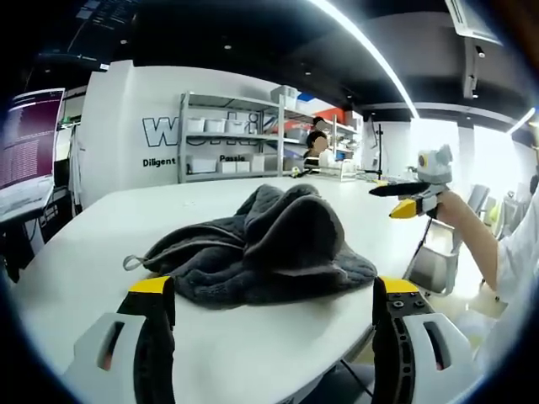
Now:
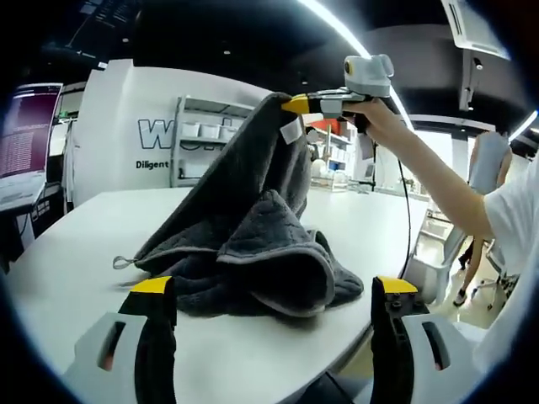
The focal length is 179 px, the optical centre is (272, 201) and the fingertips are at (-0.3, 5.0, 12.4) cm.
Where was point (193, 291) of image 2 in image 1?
[212, 283]
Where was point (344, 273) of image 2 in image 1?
[358, 259]
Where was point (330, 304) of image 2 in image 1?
[345, 288]
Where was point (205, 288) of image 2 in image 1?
[223, 279]
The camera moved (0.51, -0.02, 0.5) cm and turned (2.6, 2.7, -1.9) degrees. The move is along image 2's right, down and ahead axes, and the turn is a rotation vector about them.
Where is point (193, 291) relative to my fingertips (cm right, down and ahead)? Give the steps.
In image 1: (212, 283)
Lens distortion: too large to triangulate
Depth ≈ 16.3 cm
Right of the camera ≈ -8.6 cm
Down from the camera ≈ 9.8 cm
From the fingertips = (right, down, depth) - fingertips = (-8.6, 9.8, 16.3) - (-0.3, 5.0, 12.4) = (-8.3, 4.8, 3.9) cm
Between the fingers? no
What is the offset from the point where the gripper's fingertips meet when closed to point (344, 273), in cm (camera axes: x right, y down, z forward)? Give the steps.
In image 1: (358, 259)
Lens distortion: too large to triangulate
Depth ≈ 21.5 cm
Right of the camera ≈ 9.8 cm
Down from the camera ≈ 9.8 cm
From the fingertips = (right, down, depth) - fingertips = (9.8, 9.8, 21.5) - (-0.3, 5.0, 12.4) = (10.1, 4.8, 9.1) cm
Between the fingers? no
